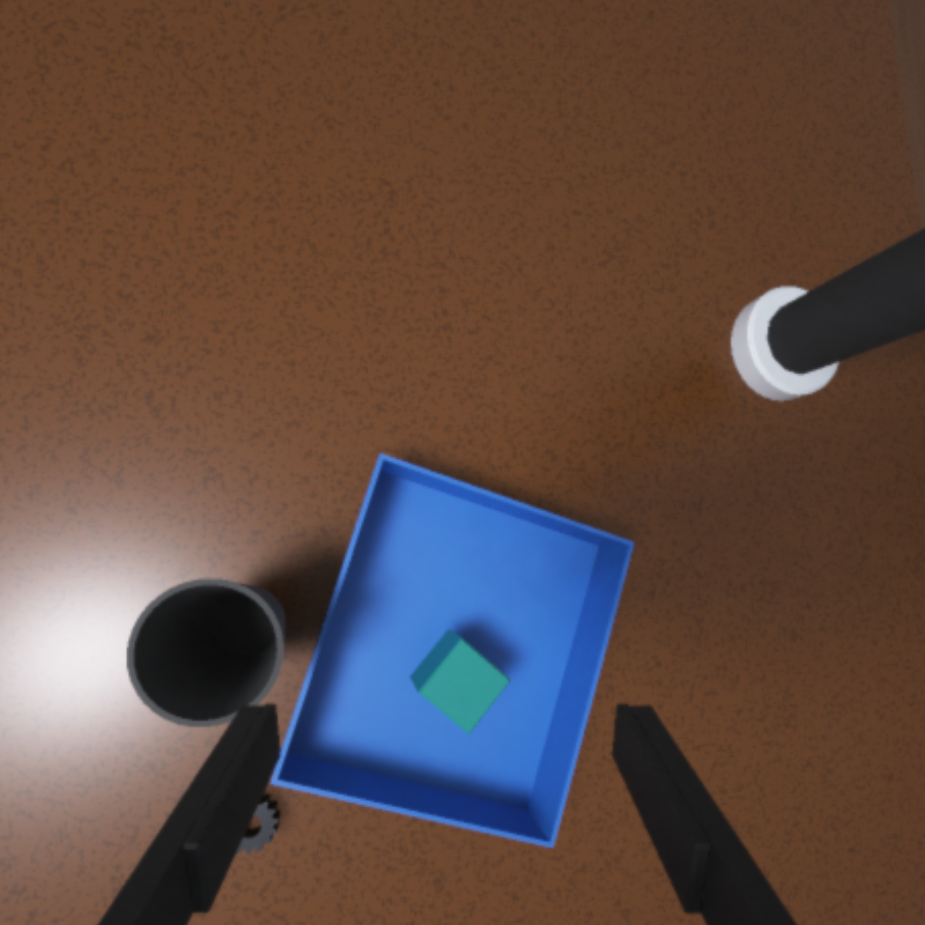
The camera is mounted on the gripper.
What planar nudge makes the fingers point straight at pixel (593, 201)? No need to be exact. Shift 117 millimetres right and 215 millimetres up.
I'm trying to aim at the gear — tell me the sideways and up/down shift. No need to be exact. The move is 114 millimetres left and 200 millimetres down.
Are the gripper fingertips closer than 210 millimetres to the tray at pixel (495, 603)? Reply YES or NO. NO.
Quick check: fingertips to the cube, along the approach axis, how far? No need to be exact. 192 millimetres along the approach axis.
With a tolerance of 39 millimetres, is the gripper pointed at pixel (344, 521)? Reply YES or NO. NO.
How far must I translate sideways so my jaws align with the cup? No need to be exact. Maybe 145 millimetres left.
How far forward until the jaws are level with the gear? No need to be exact. About 173 millimetres, forward only.
